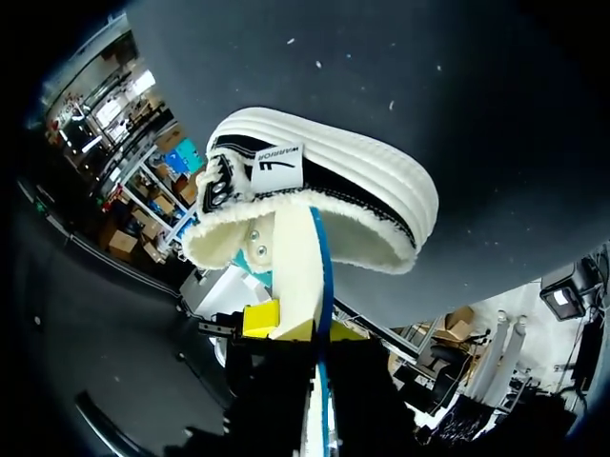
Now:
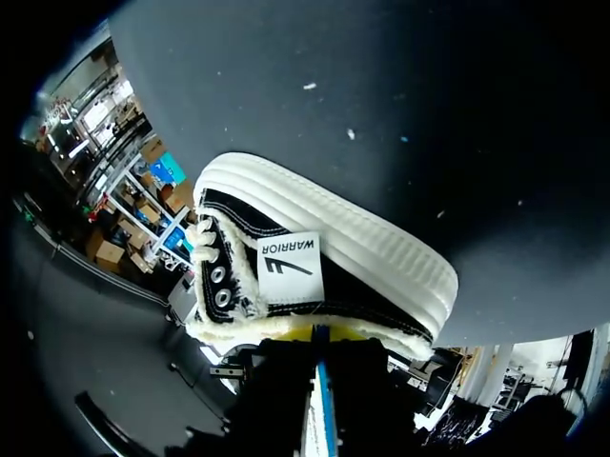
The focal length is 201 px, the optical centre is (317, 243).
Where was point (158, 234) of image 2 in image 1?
[172, 225]
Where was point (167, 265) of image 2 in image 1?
[179, 256]
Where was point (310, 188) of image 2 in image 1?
[299, 119]
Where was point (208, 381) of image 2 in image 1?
[215, 372]
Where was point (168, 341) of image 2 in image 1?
[177, 331]
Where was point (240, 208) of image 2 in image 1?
[243, 142]
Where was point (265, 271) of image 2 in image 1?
[258, 171]
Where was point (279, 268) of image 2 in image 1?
[269, 166]
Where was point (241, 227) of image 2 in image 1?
[243, 153]
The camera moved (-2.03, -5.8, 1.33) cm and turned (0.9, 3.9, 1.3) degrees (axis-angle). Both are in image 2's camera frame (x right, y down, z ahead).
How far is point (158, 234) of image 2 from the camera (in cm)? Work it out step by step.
Same point in image 1: (172, 225)
Lens distortion: too large to triangulate
Estimated depth ≈ 245.7 cm
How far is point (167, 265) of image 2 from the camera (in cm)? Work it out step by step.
Same point in image 1: (179, 256)
Lens distortion: too large to triangulate
Estimated depth ≈ 293.4 cm
